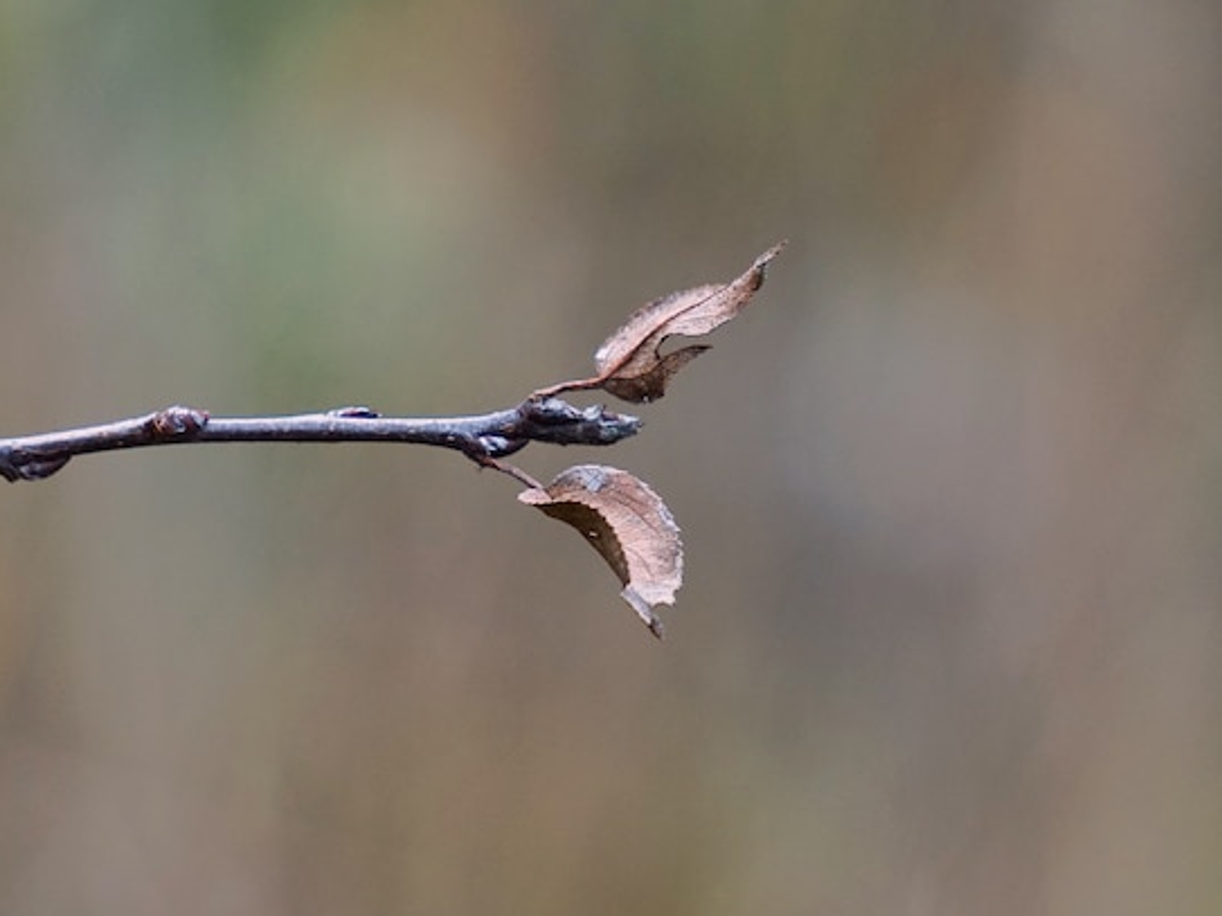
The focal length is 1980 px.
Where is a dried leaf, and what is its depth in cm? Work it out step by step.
Location: (658, 325)
Opposite edges: (534, 397), (784, 244)
Size in pixels = √((784 − 534)² + (397 − 244)²) = 293 px
Physical size ≈ 3.1 cm
Distance = focal length × physical size / size in pixels = 1980 × 3.1 / 293 = 20.9 cm
